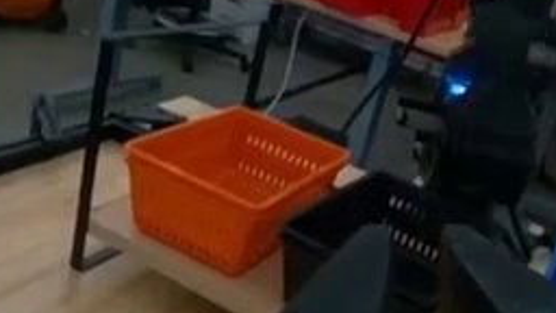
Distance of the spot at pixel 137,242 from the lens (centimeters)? Somewhere near 51.0 centimeters.
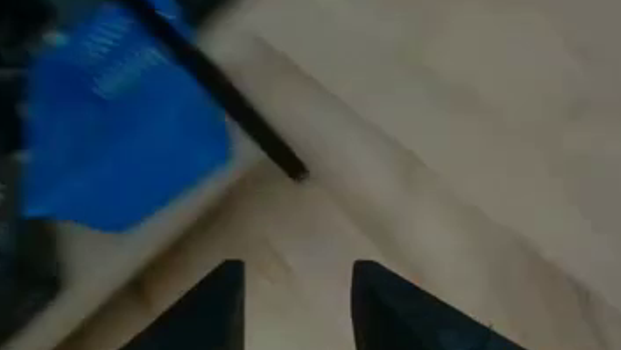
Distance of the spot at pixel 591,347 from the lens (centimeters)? Somewhere near 23.0 centimeters.
